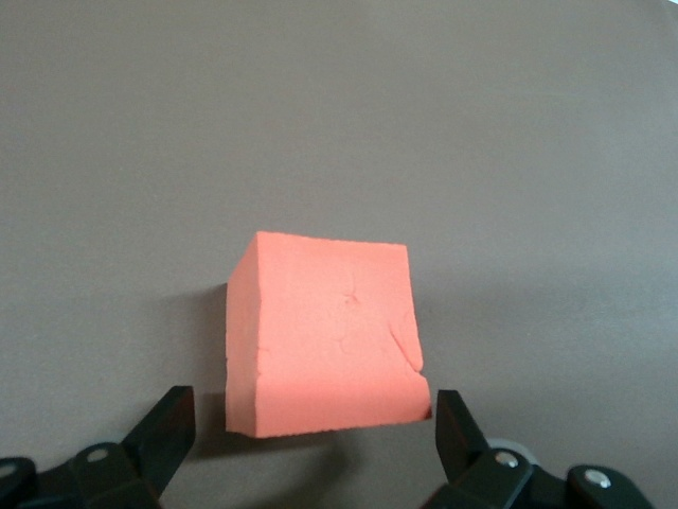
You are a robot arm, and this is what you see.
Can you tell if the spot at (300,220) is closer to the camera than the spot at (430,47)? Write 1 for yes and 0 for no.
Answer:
1
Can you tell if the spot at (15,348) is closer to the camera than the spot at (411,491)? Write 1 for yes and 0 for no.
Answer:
1
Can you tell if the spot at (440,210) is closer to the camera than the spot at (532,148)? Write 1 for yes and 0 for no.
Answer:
1
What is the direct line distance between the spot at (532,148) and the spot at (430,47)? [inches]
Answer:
4.1 inches
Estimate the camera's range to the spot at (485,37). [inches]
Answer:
12.8 inches
